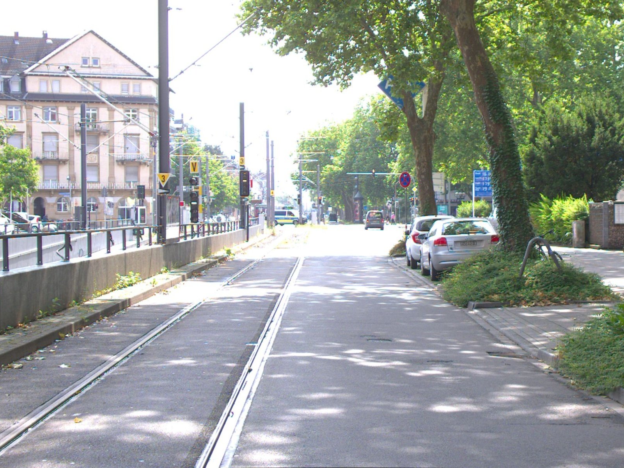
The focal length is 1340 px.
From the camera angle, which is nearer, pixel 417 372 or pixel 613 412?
pixel 613 412

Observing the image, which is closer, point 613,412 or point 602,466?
point 602,466

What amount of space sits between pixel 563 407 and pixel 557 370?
119 inches

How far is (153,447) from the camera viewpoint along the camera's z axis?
870 centimetres

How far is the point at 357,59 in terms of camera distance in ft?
170

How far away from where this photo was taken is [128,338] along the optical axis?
54.0 feet

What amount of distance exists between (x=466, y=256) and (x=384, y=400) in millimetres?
19578

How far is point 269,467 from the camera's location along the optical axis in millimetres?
8227

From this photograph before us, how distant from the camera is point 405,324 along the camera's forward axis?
18.9 m

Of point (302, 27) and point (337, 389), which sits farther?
point (302, 27)

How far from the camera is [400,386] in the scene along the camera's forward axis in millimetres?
11995

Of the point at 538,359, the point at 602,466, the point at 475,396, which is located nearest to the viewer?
the point at 602,466

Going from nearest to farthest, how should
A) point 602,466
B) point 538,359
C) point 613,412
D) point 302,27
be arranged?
point 602,466 < point 613,412 < point 538,359 < point 302,27

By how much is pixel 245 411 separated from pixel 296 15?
134 feet

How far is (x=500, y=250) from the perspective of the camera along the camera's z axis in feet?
88.4

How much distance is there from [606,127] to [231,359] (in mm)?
47882

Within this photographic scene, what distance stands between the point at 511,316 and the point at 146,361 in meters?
7.65

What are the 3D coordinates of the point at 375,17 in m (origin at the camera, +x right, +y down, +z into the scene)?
(2.43, -8.23, 51.04)

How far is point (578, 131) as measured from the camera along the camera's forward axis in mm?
59070

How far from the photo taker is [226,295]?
25547 mm

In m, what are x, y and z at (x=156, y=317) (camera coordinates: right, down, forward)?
(-2.33, 1.24, 20.06)

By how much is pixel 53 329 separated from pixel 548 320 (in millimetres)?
7073

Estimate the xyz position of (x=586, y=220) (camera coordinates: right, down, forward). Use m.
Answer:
(10.51, -0.51, 51.07)
